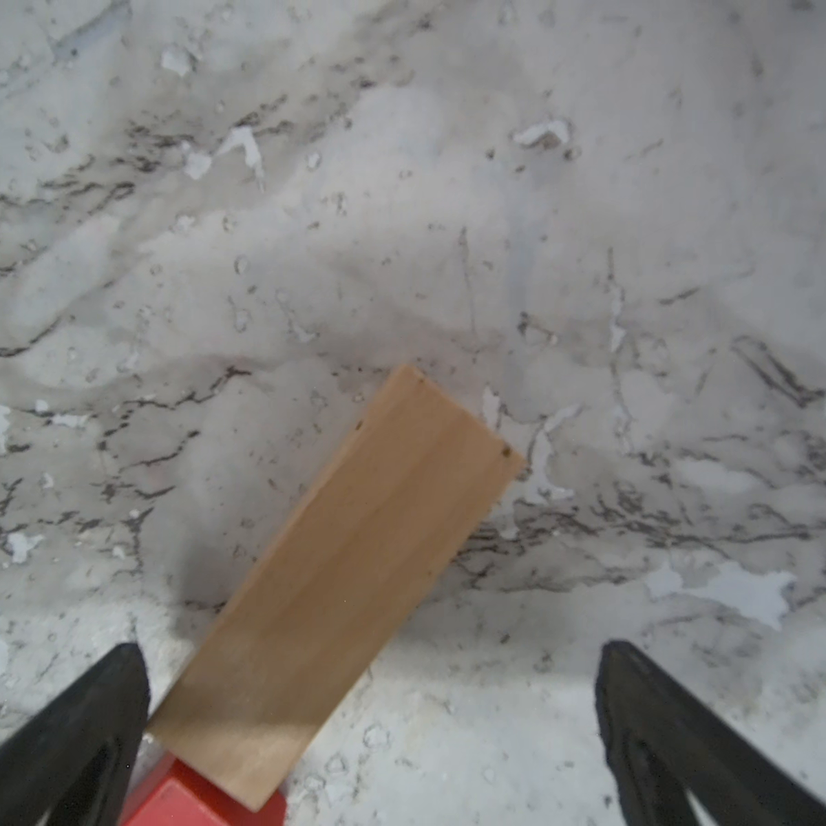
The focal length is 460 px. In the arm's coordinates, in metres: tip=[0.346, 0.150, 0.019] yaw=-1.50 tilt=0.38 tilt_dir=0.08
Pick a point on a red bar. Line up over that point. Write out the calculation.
Red bar: pixel (188, 800)
Spot straight below the gripper: (361, 674)
Error right in the picture ≈ -0.036 m
Error up in the picture ≈ -0.025 m
Picture right, in the arm's axes = (cos(yaw), sin(yaw)) = (cos(-1.50), sin(-1.50)) = (0.071, -0.997)
Picture up, in the arm's axes = (-sin(yaw), cos(yaw)) = (0.997, 0.071)
Move = error right * picture right + error up * picture up = -0.036 * (0.071, -0.997) + (-0.025) * (0.997, 0.071) = (-0.027, 0.034) m
New position = tip + move = (0.346, 0.150) + (-0.027, 0.034) = (0.319, 0.184) m
Distance to move = sqrt((-0.027)^2 + 0.034^2) = 0.043 m
Lined up before the move (within 0.02 m)? 0.043 >= 0.02, so no
